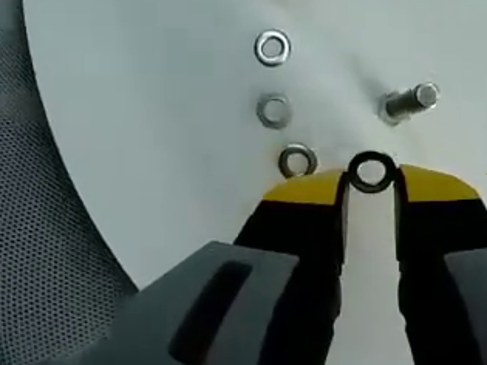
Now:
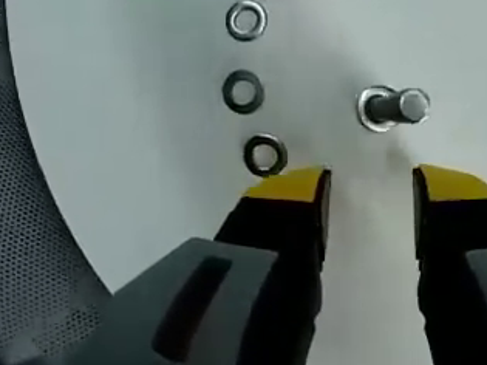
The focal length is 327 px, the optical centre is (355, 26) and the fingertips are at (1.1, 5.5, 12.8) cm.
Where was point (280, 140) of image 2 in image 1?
[309, 148]
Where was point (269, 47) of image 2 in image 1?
[294, 68]
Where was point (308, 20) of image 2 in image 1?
[326, 43]
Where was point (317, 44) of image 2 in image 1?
[336, 61]
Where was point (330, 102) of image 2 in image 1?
[350, 109]
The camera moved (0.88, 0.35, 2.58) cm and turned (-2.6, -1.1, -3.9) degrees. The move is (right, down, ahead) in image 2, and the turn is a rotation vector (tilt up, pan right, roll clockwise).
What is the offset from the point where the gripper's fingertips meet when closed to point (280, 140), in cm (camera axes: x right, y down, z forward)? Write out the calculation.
In image 1: (309, 148)
Lens distortion: small
With the camera's turn undone = (309, 148) rotated by (2.6, 1.1, 3.9) degrees = (309, 128)
Disparity in x = 309 - 280 = 29 px
Pixels from centre = 309 - 355 = -46 px
Depth = (focal length × move right - pixels from centre × move ahead) / disparity = (327 × 0.88 - (-46) × 2.58) / 29 = (287.76 - (-118.68)) / 29 = 406.44 / 29 = 14.0 cm
Right of the camera ≈ -3.5 cm
Down from the camera ≈ 5.2 cm
From the fingertips = (right, down, depth) - fingertips = (-3.5, 5.2, 14.0) - (1.1, 5.5, 12.8) = (-4.6, -0.3, 1.2) cm
Would the fingertips close on that exact spot? maybe
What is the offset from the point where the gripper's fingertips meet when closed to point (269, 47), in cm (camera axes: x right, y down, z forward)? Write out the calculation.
In image 1: (294, 68)
Lens distortion: small
With the camera's turn undone = (294, 68) rotated by (2.6, 1.1, 3.9) degrees = (299, 49)
Disparity in x = 299 - 269 = 30 px
Pixels from centre = 299 - 355 = -56 px
Depth = (focal length × move right - pixels from centre × move ahead) / disparity = (327 × 0.88 - (-56) × 2.58) / 30 = (287.76 - (-144.48)) / 30 = 432.24 / 30 = 14.4 cm
Right of the camera = (x - centre x) × depth / focal length = (269 - 355) × 14.4 / 327 = -3.8 cm
Down from the camera = (y - centre y) × depth / focal length = (47 - 26) × 14.4 / 327 = 0.9 cm
From the fingertips = (right, down, depth) - fingertips = (-3.8, 0.9, 14.4) - (1.1, 5.5, 12.8) = (-4.9, -4.6, 1.6) cm
Would the fingertips close on that exact spot? no
